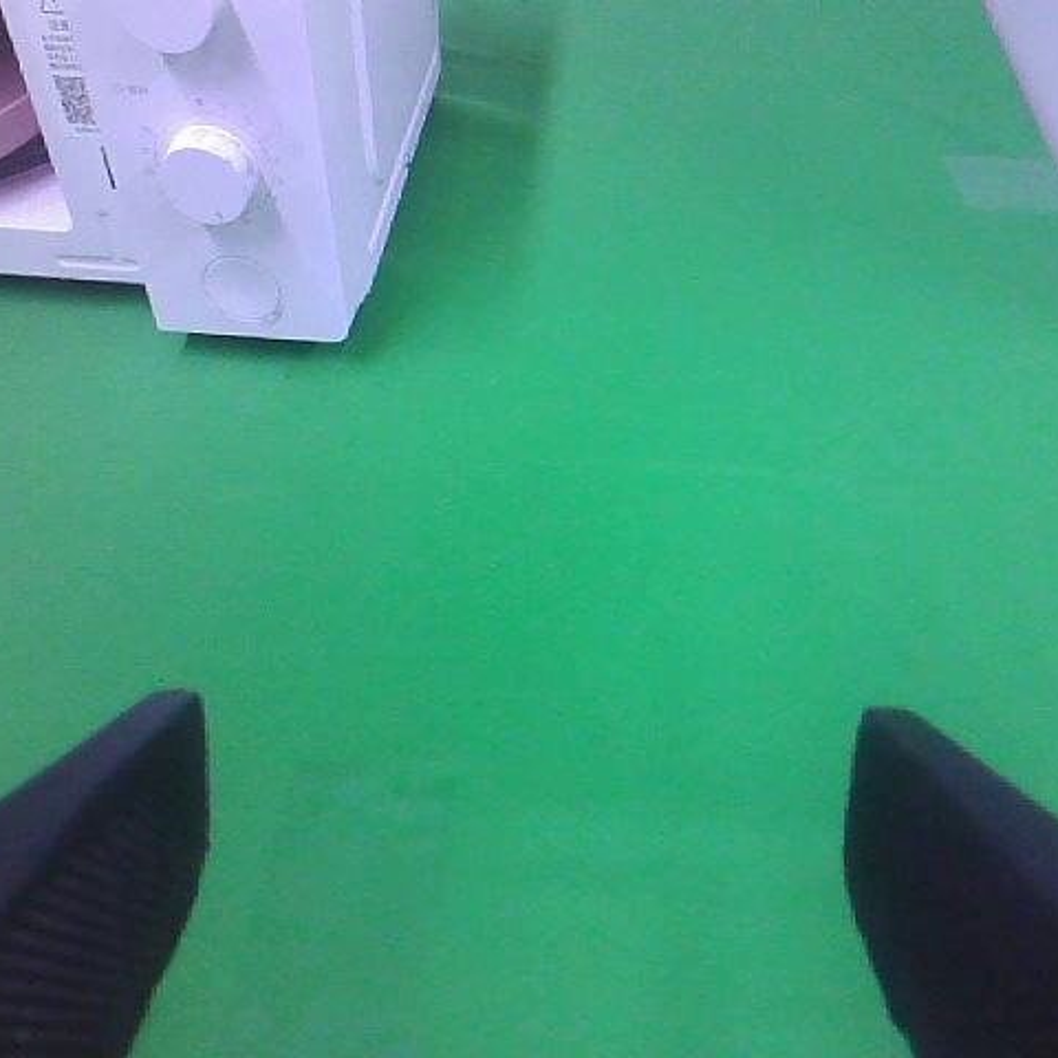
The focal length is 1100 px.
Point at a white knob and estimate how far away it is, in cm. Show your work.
Location: (210, 177)
Edge pixels: (188, 216), (229, 134)
Span in pixels = sqrt((229 - 188)^2 + (216 - 134)^2) = 92 px
Actual span ≈ 3.9 cm
Depth = focal length * actual span / span in pixels = 1100 * 3.9 / 92 = 46.6 cm
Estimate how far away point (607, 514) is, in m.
0.479
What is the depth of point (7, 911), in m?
0.075
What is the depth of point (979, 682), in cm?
42.6
